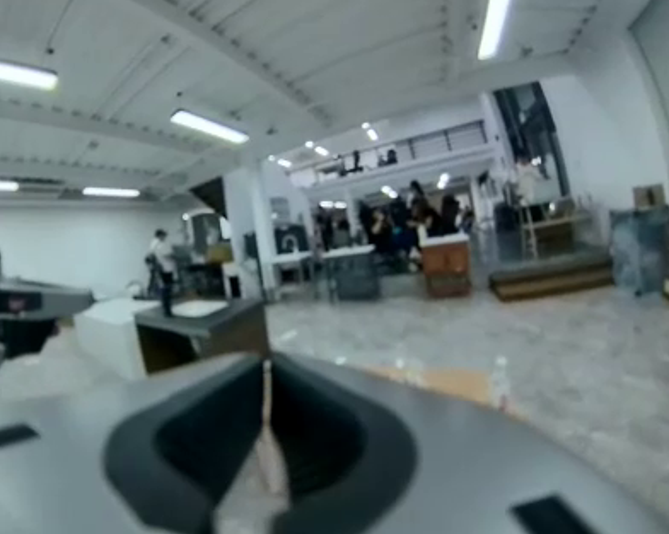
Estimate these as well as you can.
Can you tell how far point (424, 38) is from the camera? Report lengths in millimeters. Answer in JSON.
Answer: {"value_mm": 2071}
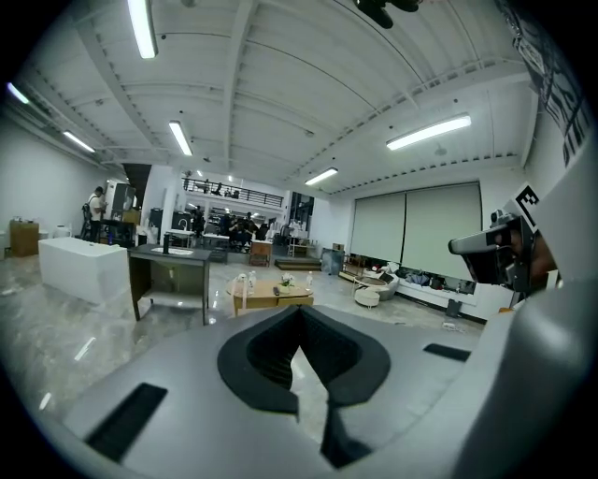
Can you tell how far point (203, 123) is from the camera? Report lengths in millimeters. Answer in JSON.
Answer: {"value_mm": 1834}
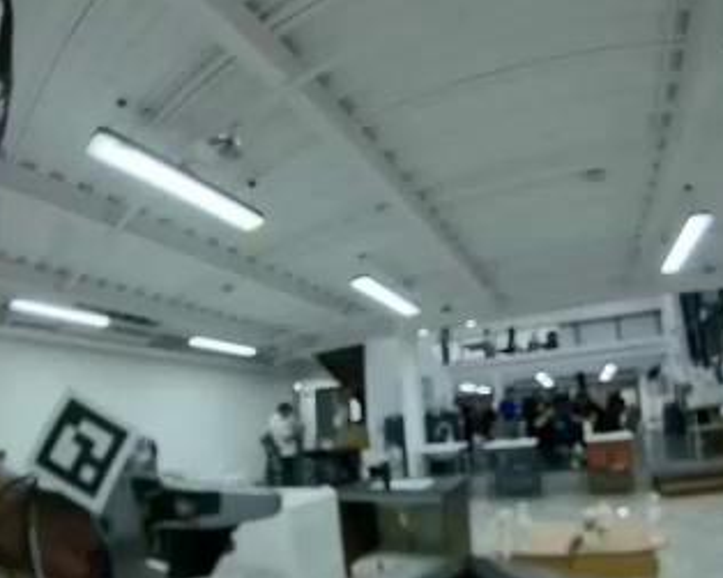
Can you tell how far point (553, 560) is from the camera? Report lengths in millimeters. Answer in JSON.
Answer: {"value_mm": 1080}
